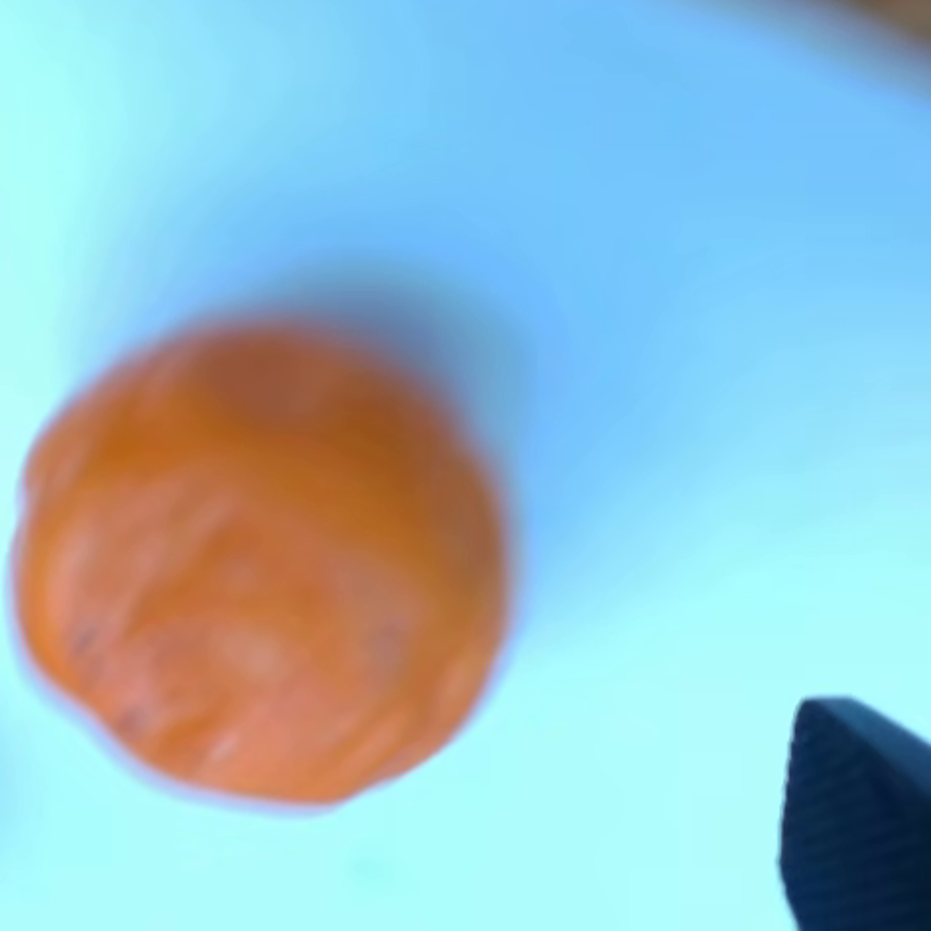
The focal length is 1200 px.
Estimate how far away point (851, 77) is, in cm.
18.7
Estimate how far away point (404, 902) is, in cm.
25.6
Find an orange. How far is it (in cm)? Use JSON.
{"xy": [262, 607], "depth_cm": 17.9}
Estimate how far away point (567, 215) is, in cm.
19.6
